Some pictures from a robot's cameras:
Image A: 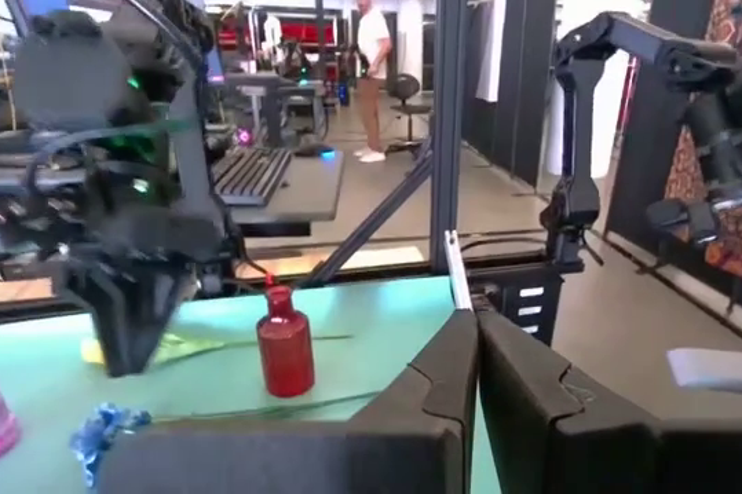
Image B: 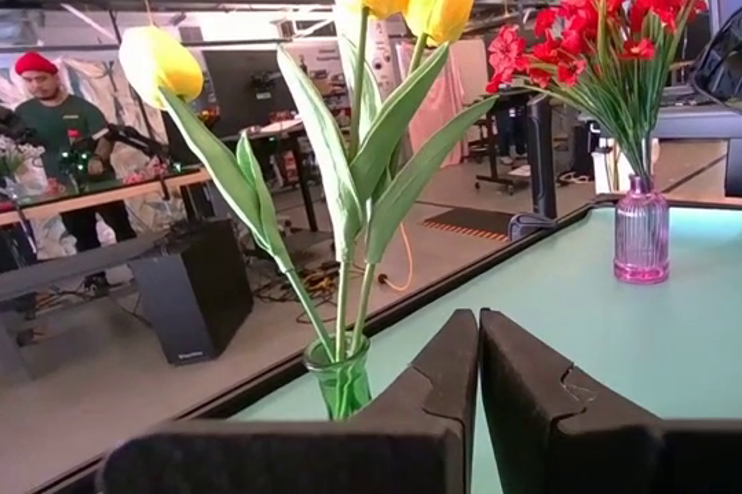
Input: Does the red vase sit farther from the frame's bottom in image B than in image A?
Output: Yes
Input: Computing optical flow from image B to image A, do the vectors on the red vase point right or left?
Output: Left
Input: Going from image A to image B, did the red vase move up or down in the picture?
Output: Up
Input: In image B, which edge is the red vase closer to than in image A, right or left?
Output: Right
